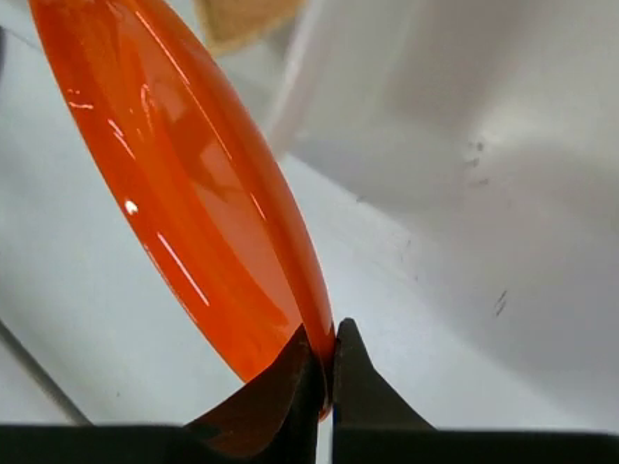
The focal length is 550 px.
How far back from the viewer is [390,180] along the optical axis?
0.367 metres

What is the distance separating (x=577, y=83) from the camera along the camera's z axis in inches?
11.88

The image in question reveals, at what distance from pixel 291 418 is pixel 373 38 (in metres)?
0.331

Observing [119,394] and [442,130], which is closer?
[442,130]

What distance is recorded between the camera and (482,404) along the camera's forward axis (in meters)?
0.337

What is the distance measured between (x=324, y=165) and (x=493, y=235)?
130mm

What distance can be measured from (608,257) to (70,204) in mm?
480

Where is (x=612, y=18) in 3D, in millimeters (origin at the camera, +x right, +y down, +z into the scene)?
(166, -117, 291)

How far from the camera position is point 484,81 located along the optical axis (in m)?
0.331

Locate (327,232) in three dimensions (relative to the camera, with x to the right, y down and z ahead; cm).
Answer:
(1.4, 0.1, 39.5)

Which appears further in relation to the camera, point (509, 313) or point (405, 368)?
point (405, 368)

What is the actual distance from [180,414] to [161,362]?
4.9cm

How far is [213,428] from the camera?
0.075 metres

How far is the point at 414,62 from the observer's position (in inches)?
13.96

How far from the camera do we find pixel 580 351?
30.4 centimetres

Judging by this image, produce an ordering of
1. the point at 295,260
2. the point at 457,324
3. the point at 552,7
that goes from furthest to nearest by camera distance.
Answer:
the point at 457,324 → the point at 552,7 → the point at 295,260

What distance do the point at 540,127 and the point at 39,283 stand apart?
51.4 centimetres

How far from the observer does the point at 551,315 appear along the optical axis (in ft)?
1.026

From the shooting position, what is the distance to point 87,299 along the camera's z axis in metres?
0.549

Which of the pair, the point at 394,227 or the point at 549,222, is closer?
the point at 549,222

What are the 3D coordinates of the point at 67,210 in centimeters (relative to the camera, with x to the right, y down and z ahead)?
(-23.7, -2.1, 55.9)

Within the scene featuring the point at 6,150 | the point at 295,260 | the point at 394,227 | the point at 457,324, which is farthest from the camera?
the point at 6,150

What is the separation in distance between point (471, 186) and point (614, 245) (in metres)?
0.089
